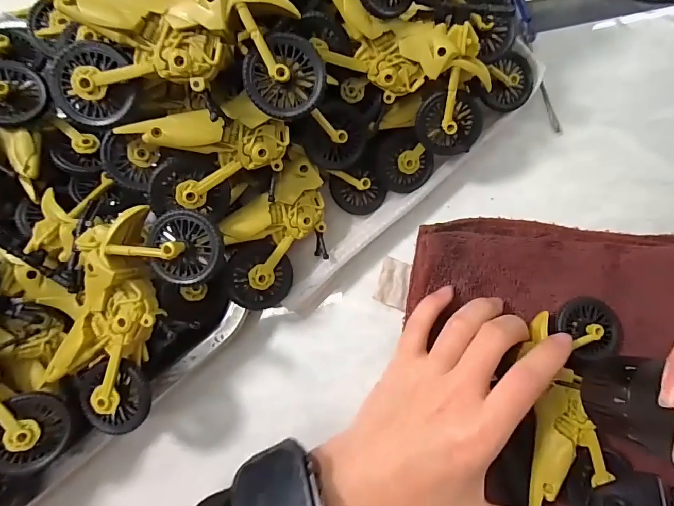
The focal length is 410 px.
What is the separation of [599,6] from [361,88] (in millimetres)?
202

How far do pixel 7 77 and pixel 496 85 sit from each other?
0.953ft

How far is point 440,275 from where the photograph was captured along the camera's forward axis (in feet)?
0.812

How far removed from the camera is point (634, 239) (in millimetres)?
249

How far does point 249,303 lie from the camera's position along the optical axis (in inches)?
9.85

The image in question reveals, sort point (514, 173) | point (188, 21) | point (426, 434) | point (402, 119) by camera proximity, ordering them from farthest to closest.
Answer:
point (514, 173)
point (402, 119)
point (426, 434)
point (188, 21)

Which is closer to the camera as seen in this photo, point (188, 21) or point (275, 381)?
point (188, 21)

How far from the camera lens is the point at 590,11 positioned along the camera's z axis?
0.272 m

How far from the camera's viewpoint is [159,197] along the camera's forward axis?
21.3 centimetres

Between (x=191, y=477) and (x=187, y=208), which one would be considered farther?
(x=191, y=477)

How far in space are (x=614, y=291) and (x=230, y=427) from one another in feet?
0.830

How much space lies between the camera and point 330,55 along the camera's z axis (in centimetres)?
20.9

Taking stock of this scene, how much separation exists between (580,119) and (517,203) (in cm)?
7.9

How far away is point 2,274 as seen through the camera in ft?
0.755

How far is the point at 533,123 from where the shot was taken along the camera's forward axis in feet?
0.877

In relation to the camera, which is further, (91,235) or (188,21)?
(91,235)

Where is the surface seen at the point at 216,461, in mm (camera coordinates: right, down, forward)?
(-71, 124, 260)

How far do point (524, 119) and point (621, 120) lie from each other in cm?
6.9

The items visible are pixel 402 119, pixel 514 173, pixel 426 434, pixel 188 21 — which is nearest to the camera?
pixel 188 21

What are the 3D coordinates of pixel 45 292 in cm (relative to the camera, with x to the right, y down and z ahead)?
(-15.6, 2.0, 23.6)

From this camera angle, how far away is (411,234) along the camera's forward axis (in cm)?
26.6

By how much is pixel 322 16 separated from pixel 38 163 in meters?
0.184

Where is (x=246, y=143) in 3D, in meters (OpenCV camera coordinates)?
(-0.045, -0.056, 0.208)
